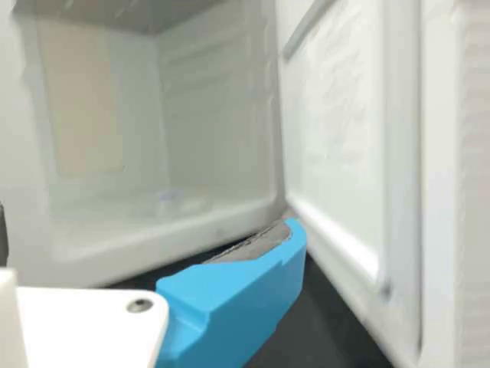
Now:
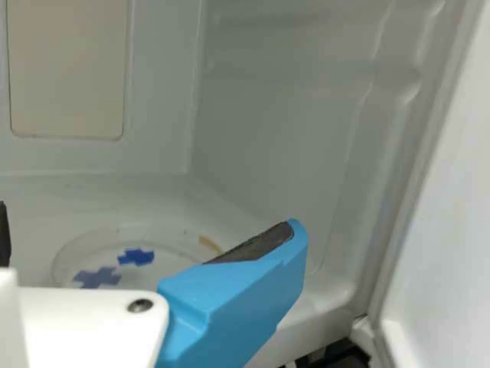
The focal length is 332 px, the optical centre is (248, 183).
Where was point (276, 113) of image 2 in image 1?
[222, 126]
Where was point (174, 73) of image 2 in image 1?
[155, 121]
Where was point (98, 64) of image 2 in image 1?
[109, 124]
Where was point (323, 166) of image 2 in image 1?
[252, 144]
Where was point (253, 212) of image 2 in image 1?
[223, 187]
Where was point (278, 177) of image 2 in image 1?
[232, 160]
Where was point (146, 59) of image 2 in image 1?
[136, 115]
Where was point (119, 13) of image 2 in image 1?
[117, 92]
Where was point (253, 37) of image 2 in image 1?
[200, 90]
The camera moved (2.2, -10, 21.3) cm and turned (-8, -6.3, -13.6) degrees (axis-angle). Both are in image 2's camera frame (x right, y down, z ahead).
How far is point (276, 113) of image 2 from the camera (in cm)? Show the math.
In image 1: (222, 126)
Lens distortion: small
Corrected for the turn = (222, 126) rotated by (8, 6.3, 13.6) degrees = (278, 77)
Shift in y = 77 − 113 = -36 px
Pixels from centre = 77 − 183 = -106 px
Depth = (focal length × move down − pixels from centre × move ahead) / shift = (332 × (-10) − (-106) × 21.3) / (-36) = (-3320 − (-2257.8)) / (-36) = -1062.2 / (-36) = 29.5 cm
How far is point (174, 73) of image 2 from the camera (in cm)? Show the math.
In image 1: (155, 121)
Lens distortion: small
Corrected for the turn = (155, 121) rotated by (8, 6.3, 13.6) degrees = (213, 57)
Shift in x = 213 − 174 = 39 px
Pixels from centre = 213 − 248 = -35 px
Depth = (focal length × move right − pixels from centre × move ahead) / shift = (332 × 2.2 − (-35) × 21.3) / 39 = (730.4 − (-745.5)) / 39 = 1475.9 / 39 = 37.8 cm
